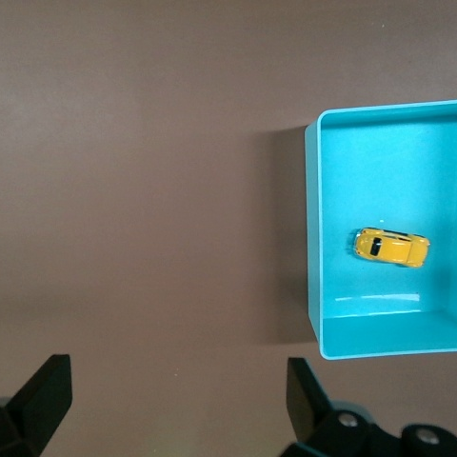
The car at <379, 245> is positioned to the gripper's right.
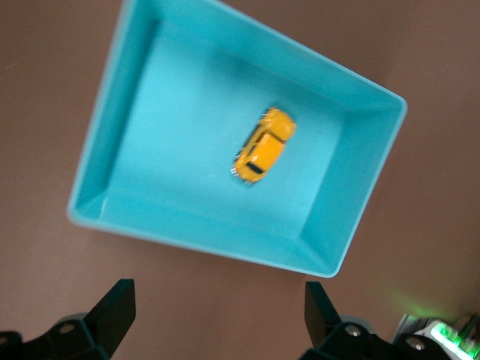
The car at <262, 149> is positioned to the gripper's right.
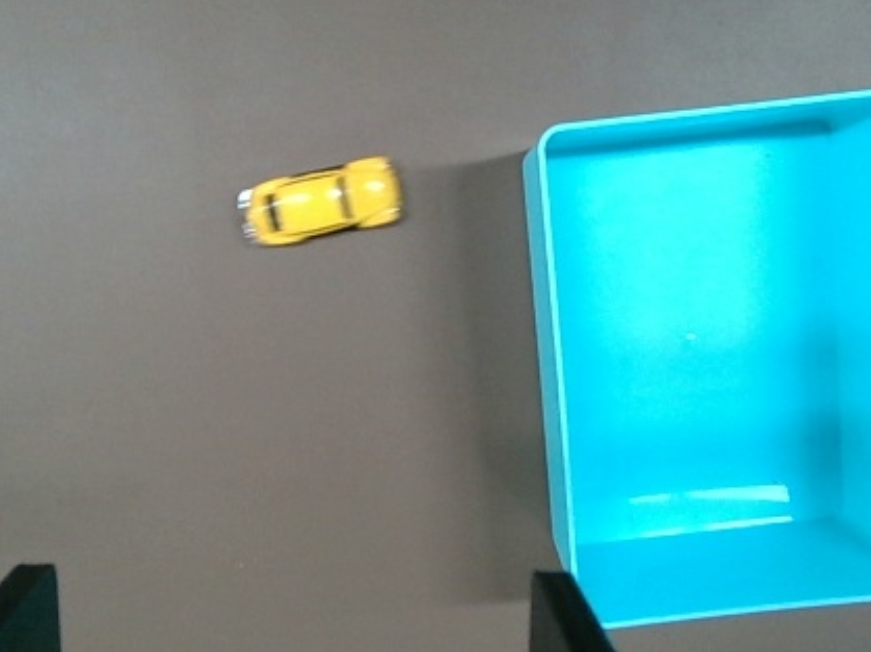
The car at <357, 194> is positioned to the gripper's right.
